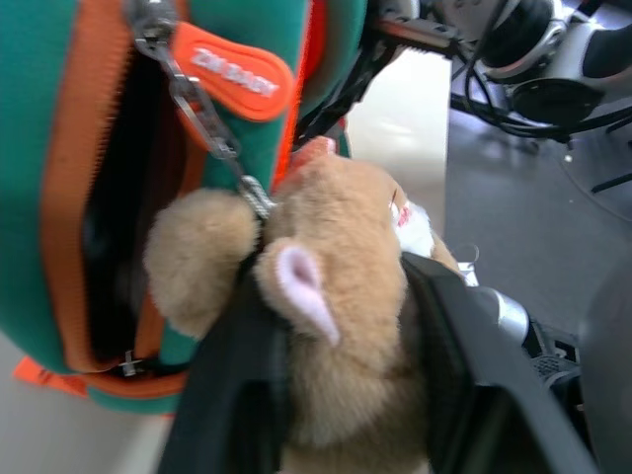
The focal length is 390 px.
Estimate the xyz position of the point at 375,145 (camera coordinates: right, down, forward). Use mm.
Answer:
(65, -101, 423)

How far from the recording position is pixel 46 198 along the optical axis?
0.07 meters

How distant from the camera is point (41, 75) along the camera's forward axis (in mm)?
68

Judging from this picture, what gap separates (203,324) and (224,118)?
4.2cm

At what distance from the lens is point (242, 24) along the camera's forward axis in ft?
0.24

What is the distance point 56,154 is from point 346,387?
0.07m

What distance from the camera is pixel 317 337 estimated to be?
0.214 feet

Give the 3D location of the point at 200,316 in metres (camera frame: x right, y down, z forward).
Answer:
(-0.023, 0.016, 0.079)

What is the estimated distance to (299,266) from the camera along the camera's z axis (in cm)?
6.6

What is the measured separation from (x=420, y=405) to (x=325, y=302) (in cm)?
2.5

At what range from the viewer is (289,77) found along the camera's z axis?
0.08 m

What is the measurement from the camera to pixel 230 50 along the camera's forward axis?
0.07 m

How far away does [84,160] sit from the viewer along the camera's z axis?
7.4cm

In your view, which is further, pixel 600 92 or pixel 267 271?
pixel 600 92

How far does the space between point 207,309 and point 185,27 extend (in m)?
0.05

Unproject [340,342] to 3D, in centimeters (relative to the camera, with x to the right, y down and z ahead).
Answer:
(0.4, 1.7, 6.5)

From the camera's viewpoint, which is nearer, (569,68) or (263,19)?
(263,19)

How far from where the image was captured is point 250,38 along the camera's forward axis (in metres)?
0.07

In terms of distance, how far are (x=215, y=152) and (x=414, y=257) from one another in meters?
0.05

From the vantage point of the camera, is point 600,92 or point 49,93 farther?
point 600,92
